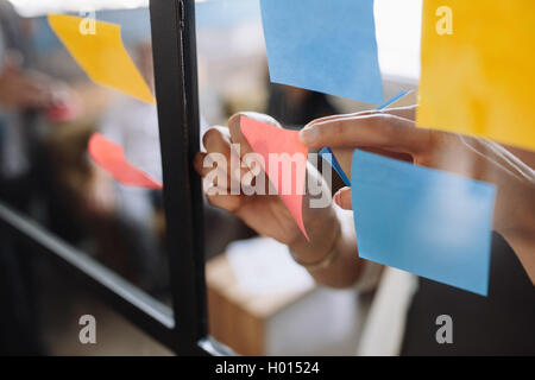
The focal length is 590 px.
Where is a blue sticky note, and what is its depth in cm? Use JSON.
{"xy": [423, 220], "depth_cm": 27.4}
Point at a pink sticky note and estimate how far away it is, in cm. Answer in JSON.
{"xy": [279, 146], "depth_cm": 31.5}
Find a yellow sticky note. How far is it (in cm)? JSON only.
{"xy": [101, 55], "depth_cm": 37.2}
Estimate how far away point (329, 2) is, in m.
0.28
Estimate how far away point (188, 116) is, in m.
0.35
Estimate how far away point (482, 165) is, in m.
0.27
